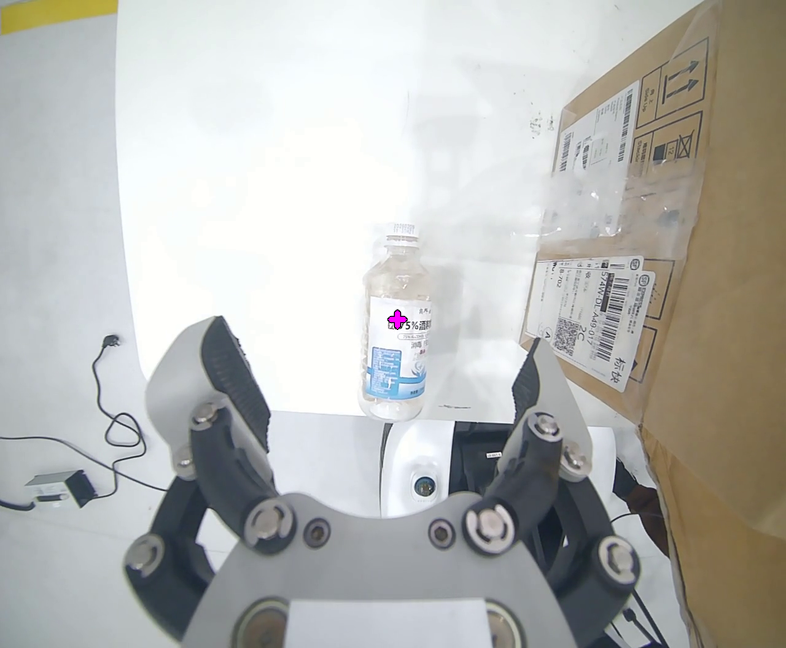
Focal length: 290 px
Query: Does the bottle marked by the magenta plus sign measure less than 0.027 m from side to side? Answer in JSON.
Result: {"estimate": false}
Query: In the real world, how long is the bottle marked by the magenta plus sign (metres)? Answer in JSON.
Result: {"estimate_m": 0.175}
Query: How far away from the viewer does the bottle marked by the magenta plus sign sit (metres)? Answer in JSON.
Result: {"estimate_m": 0.245}
